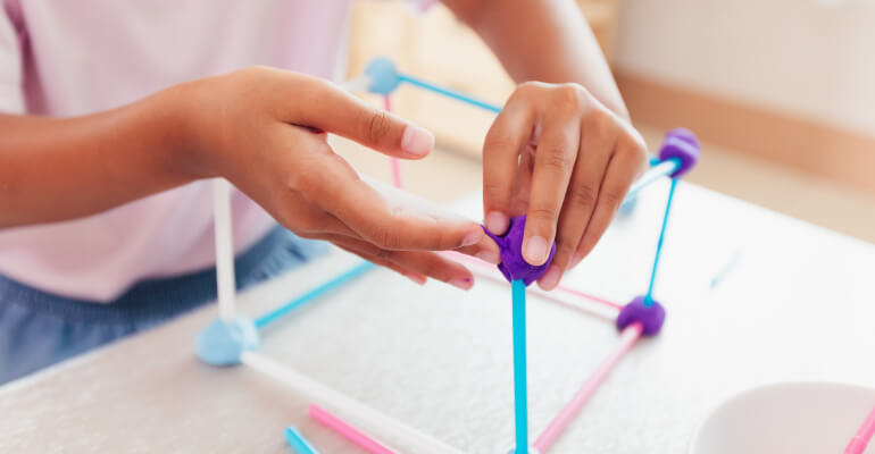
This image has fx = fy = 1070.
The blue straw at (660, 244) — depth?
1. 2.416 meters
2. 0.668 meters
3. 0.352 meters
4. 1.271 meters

2.

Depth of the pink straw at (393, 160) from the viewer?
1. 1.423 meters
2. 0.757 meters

2.

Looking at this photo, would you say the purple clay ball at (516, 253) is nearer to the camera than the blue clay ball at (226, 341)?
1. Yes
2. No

1.

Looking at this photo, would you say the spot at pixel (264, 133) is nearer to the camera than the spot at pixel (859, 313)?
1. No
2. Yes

2.

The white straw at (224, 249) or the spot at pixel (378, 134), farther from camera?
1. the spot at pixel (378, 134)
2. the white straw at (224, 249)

2.

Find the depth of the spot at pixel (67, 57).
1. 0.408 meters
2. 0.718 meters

2.

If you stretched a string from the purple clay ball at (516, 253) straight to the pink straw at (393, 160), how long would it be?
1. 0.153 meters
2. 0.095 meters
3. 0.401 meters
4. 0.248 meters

4.

